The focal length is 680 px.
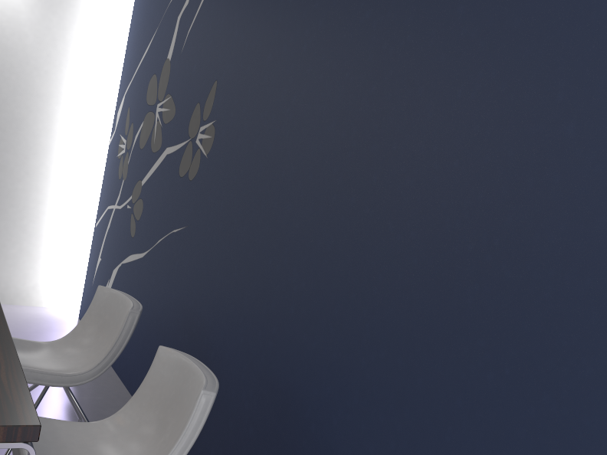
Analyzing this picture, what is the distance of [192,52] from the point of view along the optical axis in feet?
13.8

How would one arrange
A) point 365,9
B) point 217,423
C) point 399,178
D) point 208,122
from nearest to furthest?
point 399,178 → point 365,9 → point 217,423 → point 208,122

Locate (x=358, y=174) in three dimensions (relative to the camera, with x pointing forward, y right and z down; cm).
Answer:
(241, 19, -19)

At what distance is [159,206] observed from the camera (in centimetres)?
439

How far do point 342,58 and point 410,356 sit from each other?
120 cm

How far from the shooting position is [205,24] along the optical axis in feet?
13.4

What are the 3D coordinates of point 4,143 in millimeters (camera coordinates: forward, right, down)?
(5751, -2523, -708)

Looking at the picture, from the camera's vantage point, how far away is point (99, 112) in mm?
6075

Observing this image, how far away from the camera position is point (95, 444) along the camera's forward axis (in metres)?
2.50

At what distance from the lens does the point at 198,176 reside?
3.82 meters

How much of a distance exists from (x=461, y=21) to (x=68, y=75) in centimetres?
467

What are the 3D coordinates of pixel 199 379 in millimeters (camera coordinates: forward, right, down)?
(2420, -368, 539)

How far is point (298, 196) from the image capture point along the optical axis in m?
2.77

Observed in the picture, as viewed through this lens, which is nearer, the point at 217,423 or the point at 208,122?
the point at 217,423

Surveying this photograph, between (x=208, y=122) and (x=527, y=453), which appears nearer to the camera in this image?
(x=527, y=453)

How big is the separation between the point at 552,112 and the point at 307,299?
4.05 feet

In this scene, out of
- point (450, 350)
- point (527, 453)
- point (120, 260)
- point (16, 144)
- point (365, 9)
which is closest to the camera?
point (527, 453)

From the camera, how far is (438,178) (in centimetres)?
203

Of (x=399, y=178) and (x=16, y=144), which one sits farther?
(x=16, y=144)

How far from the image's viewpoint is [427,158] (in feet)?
6.84

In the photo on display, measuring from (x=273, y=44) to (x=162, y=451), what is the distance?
1.87 m

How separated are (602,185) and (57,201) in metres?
5.33

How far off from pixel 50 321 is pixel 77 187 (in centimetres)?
121
